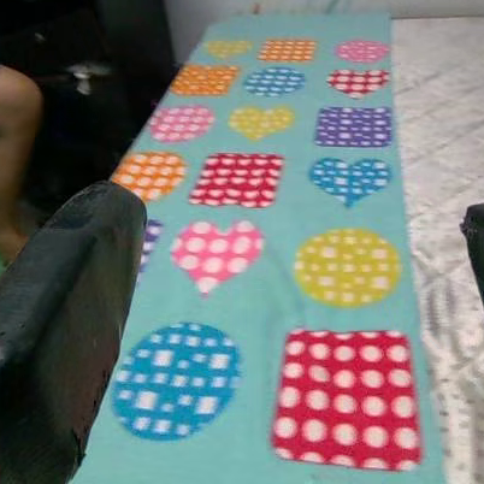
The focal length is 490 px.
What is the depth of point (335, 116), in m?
0.917
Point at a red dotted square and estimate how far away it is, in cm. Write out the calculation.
Position in the image: (347, 402)
Endpoints: (277, 399), (417, 401)
Size in pixels = √((417 − 277)² + (401 − 399)²) = 140 px
Actual size ≈ 13.7 cm
Distance from the camera = focal length × actual size / size in pixels = 490 × 13.7 / 140 = 48.0 cm
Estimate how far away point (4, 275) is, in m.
0.065
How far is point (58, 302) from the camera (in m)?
0.061
